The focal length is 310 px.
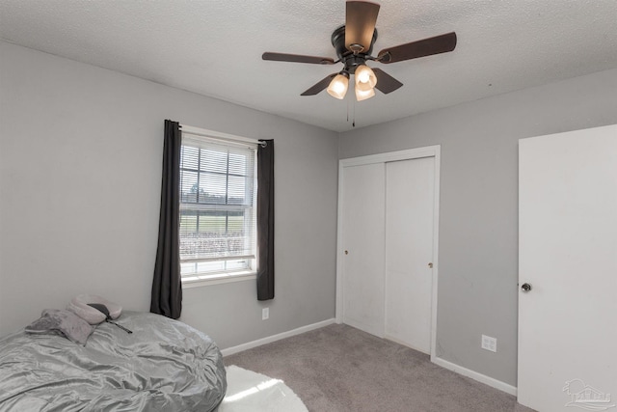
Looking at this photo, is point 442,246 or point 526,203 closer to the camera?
point 526,203

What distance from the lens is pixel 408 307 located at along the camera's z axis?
3467mm

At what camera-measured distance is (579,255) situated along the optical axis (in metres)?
2.21

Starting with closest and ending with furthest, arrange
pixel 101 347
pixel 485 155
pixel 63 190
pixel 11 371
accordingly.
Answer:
1. pixel 11 371
2. pixel 101 347
3. pixel 63 190
4. pixel 485 155

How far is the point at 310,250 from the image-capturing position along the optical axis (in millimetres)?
3865

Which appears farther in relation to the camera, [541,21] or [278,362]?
[278,362]

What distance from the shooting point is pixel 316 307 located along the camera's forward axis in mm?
3936

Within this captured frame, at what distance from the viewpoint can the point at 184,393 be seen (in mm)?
1630

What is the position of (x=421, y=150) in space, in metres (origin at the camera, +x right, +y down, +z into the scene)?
(1.20, -0.59, 3.30)

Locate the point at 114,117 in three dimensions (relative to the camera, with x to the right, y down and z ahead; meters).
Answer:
(-1.56, -0.71, 2.51)

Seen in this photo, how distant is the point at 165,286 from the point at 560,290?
3.07 meters

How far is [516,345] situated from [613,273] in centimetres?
92

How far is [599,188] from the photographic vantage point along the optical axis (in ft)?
7.05

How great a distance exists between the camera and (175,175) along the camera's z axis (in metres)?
2.73

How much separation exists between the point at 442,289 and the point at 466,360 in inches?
25.2

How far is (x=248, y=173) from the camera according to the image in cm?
335

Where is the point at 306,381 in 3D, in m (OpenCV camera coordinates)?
(-0.02, 1.49, 2.65)

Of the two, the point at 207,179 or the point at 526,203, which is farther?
the point at 207,179

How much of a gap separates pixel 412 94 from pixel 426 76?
0.35 meters

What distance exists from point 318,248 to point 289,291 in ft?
2.15

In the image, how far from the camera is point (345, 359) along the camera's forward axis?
3.09 meters

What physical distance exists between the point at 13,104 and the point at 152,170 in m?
0.95

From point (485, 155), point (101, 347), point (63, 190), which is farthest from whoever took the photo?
point (485, 155)
